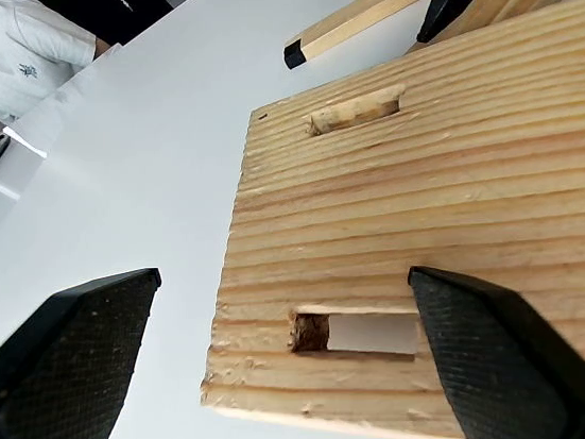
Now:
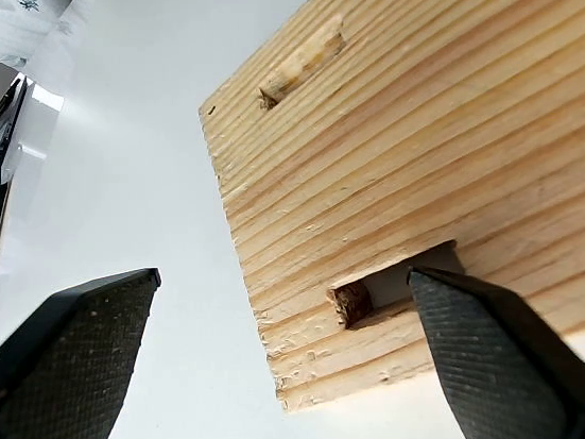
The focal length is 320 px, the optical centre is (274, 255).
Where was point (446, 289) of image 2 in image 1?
on the gripper
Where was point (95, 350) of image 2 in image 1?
on the gripper
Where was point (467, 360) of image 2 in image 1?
on the gripper
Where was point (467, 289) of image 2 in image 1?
on the gripper
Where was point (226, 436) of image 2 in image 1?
out of view
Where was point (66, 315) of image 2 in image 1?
on the gripper
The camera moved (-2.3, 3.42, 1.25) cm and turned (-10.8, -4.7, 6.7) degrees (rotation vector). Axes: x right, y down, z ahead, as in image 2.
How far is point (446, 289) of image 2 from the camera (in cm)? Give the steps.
In image 1: it moves with the camera, so can't triangulate
Depth ~ 7.5 cm
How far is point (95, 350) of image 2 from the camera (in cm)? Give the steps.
In image 1: it moves with the camera, so can't triangulate
Depth ~ 6.7 cm
